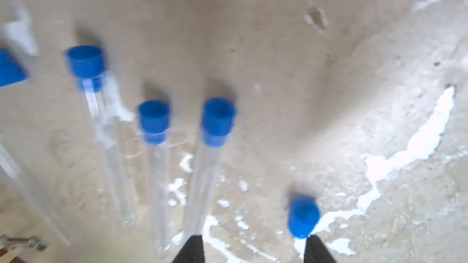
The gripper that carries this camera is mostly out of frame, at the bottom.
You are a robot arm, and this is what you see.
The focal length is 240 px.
Say the depth of the capped tubes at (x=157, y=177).
1) 18 centimeters
2) 4 centimeters
3) 8 centimeters
1)
Is the loose stoppers still farther away than 1 centimeter along the line the tool tip is pointing?
1) No
2) Yes
2)
can u tell if the loose stoppers is left or right of gripper
1) right
2) left
1)
The gripper must shift which way to line up with the capped tubes, left or right?
1) left
2) right
1)
